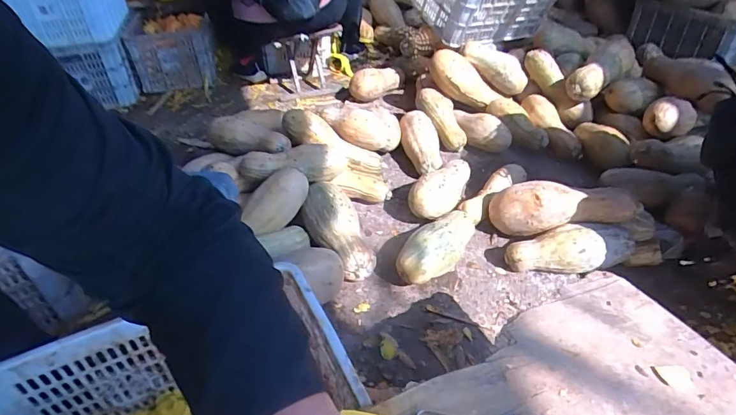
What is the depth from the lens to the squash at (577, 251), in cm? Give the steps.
Edge pixels: (504, 253), (634, 247)
True size across the view ≈ 33.5 cm
Size in pixels = √((634 − 504)² + (253 − 247)²) = 130 px
Focal length ≈ 440 px
Depth = focal length × true size ÷ size in pixels = 440 × 33.5 ÷ 130 = 113.4 cm
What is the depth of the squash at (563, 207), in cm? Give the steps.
Edge pixels: (487, 214), (629, 193)
True size across the view ≈ 38.7 cm
Size in pixels = √((629 − 487)² + (214 − 193)²) = 144 px
Depth = focal length × true size ÷ size in pixels = 440 × 38.7 ÷ 144 = 118.2 cm
